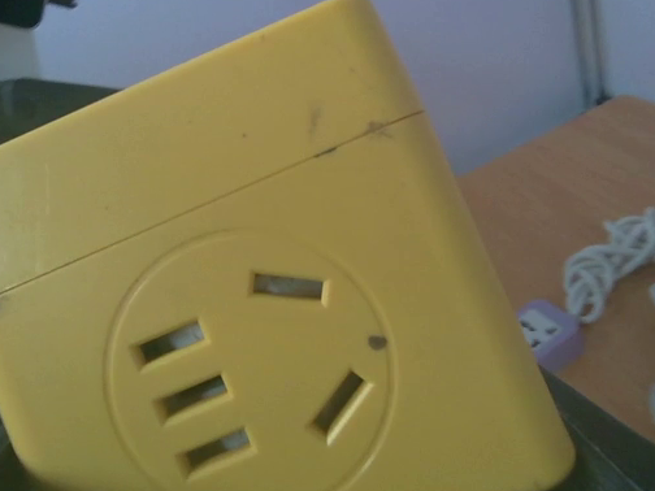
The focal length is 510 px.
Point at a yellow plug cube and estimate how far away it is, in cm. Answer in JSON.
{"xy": [224, 285], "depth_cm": 5.7}
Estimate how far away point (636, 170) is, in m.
0.59
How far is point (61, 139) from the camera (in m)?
0.06
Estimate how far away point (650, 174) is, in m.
0.58
